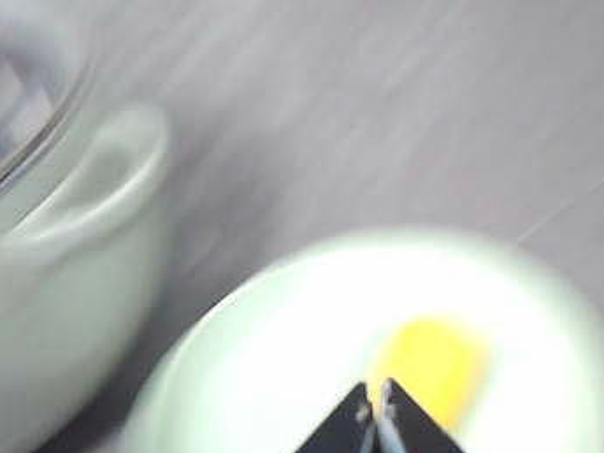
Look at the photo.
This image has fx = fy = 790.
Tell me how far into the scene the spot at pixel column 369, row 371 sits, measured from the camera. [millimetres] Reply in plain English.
The camera is separated from the spot at pixel column 369, row 371 by 363 mm.
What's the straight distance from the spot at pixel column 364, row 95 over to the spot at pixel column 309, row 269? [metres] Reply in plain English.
The real-world distance between the spot at pixel column 364, row 95 and the spot at pixel column 309, row 269 is approximately 0.175 m.
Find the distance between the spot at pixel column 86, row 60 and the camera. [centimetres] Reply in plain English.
Relative to the camera, the spot at pixel column 86, row 60 sits at a depth of 33.9 cm.
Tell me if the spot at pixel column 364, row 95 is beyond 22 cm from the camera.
Yep.
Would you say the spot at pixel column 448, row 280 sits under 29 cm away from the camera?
Nope.
